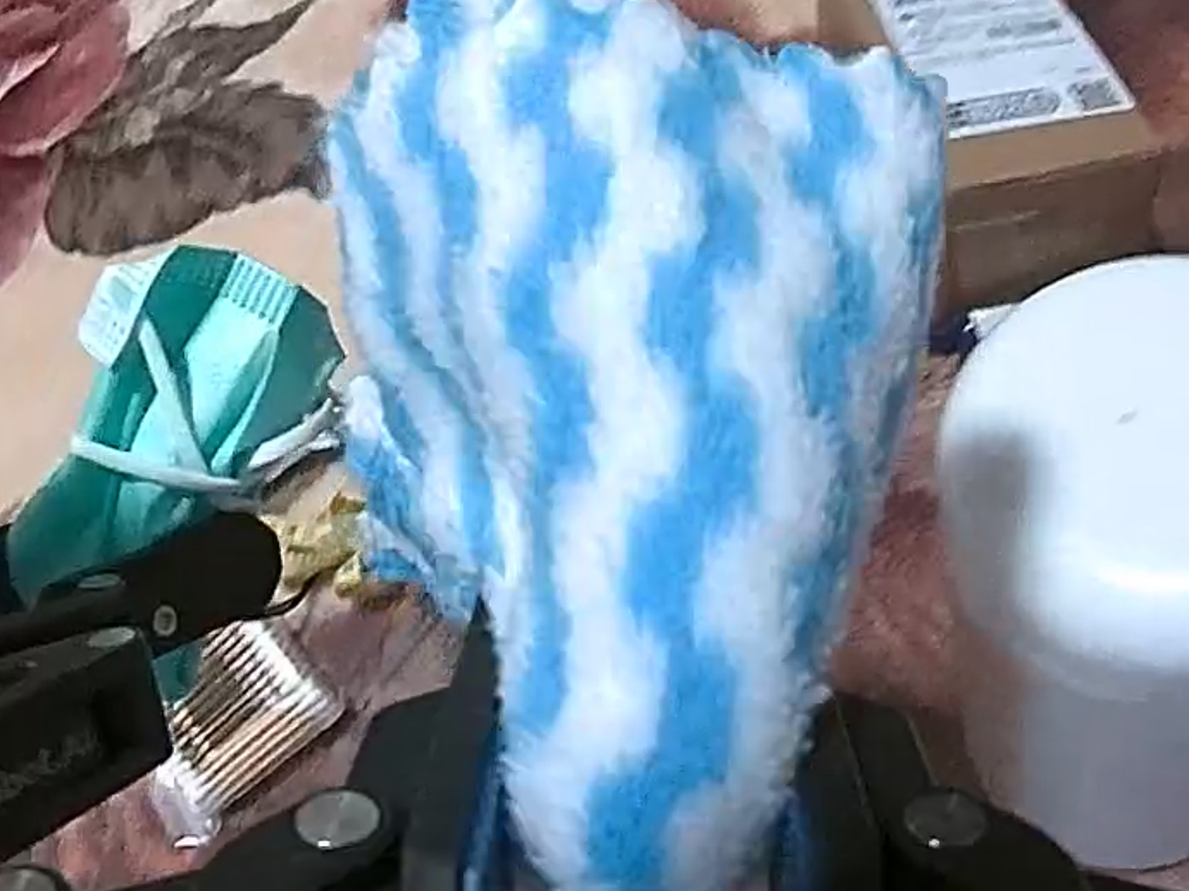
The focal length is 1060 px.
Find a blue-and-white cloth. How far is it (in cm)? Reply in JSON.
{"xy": [638, 245], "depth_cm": 8.6}
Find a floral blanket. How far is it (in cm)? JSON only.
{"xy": [111, 59], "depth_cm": 72.1}
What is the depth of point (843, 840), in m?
0.08
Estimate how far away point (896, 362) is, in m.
0.10
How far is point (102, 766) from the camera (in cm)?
11.7
